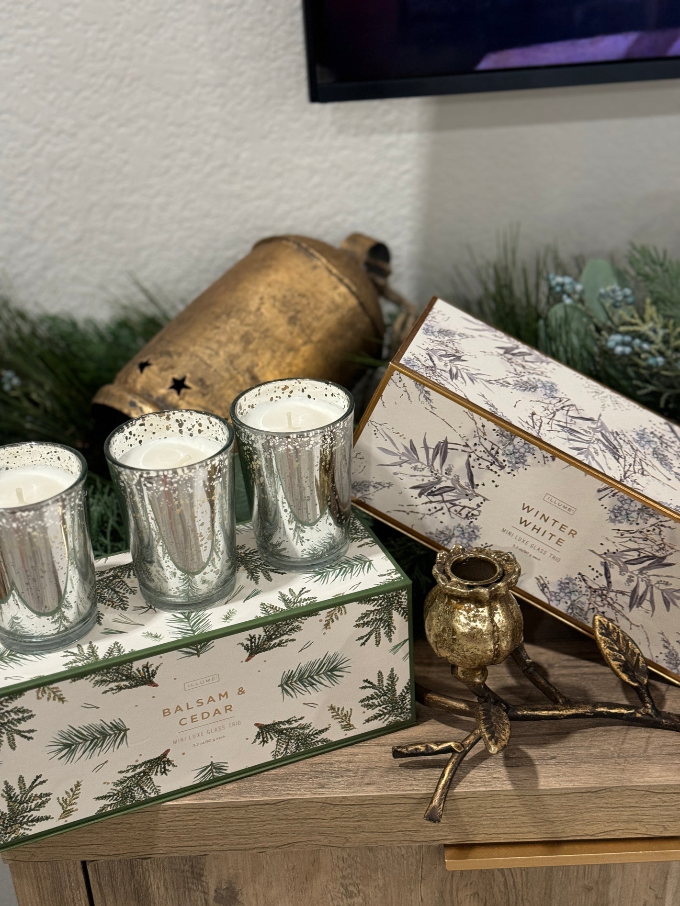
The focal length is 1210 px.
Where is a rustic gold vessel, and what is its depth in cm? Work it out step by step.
Position in the image: (262, 326)
Edges: (96, 402), (387, 269)
Size in pixels = √((387 − 96)² + (402 − 269)²) = 320 px
Actual size ≈ 19.2 cm
Distance = focal length × actual size ÷ size in pixels = 1210 × 19.2 ÷ 320 = 72.6 cm
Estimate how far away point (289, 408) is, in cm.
58.6
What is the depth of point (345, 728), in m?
0.595
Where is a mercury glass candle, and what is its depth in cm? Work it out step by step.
Position in the image: (178, 504)
Edges: (166, 411), (191, 607)
Size in pixels = √((191 − 166)² + (607 − 411)²) = 198 px
Actual size ≈ 9.0 cm
Distance = focal length × actual size ÷ size in pixels = 1210 × 9.0 ÷ 198 = 55.0 cm
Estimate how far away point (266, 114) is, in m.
0.800
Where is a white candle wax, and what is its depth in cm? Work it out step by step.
Position in the image: (292, 414)
Edges: (240, 417), (345, 411)
Size in pixels = √((345 − 240)² + (417 − 411)²) = 105 px
Actual size ≈ 5.0 cm
Distance = focal length × actual size ÷ size in pixels = 1210 × 5.0 ÷ 105 = 57.6 cm
